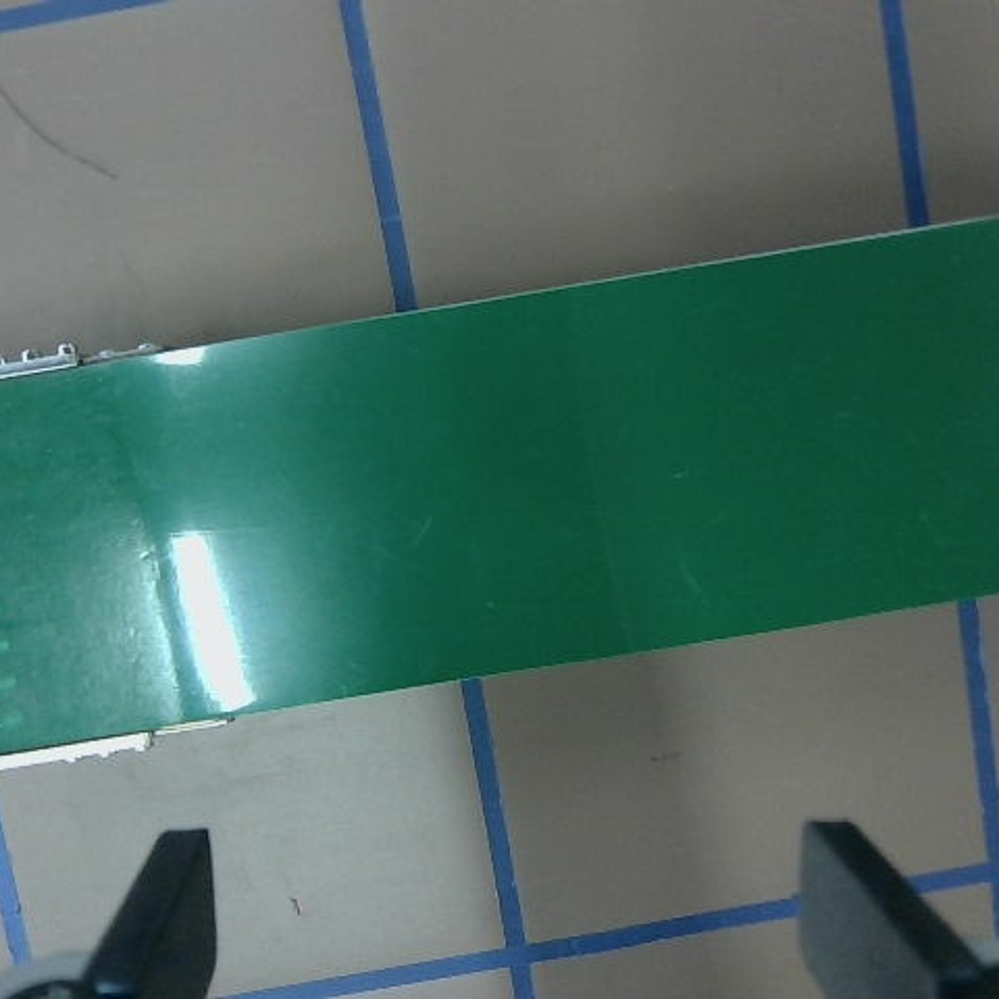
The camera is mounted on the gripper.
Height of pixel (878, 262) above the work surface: 7 cm
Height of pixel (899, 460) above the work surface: 7 cm
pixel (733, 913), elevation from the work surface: 0 cm
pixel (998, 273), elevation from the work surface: 7 cm
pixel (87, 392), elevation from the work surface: 7 cm
